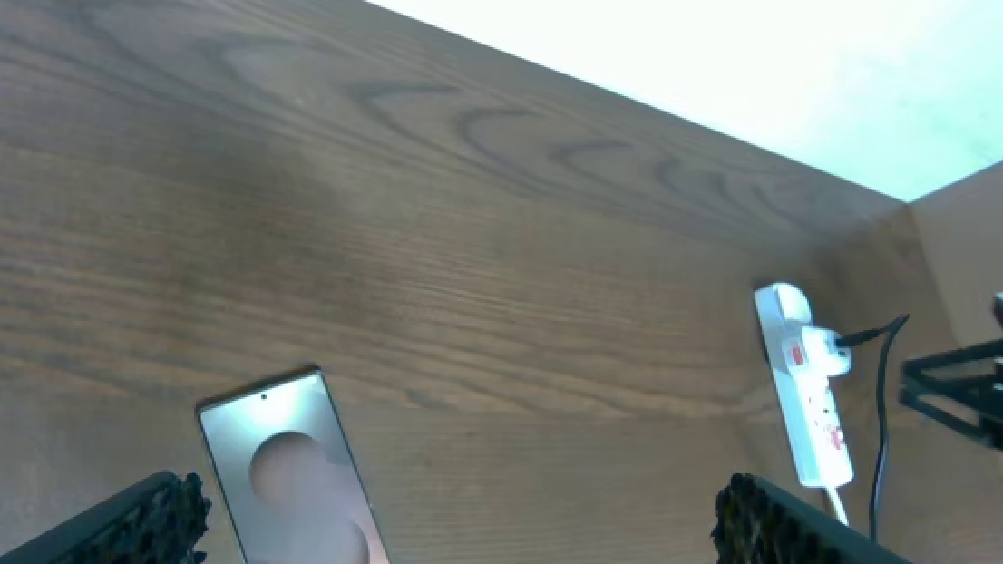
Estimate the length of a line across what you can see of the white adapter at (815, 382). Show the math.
True size ≈ 20.2 cm
Edge pixels: (791, 285), (841, 484)
Apparent size = √((841 - 791)² + (484 - 285)²) = 205 px
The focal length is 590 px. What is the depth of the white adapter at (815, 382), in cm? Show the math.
Distance from the camera = focal length × true size / apparent size = 590 × 20.2 / 205 = 58.1 cm
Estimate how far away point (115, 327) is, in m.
0.334
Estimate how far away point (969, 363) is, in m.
0.462
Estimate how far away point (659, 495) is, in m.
0.482
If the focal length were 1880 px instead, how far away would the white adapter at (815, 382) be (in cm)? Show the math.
Distance from the camera = focal length × true size / apparent size = 1880 × 20.2 / 205 = 185.2 cm
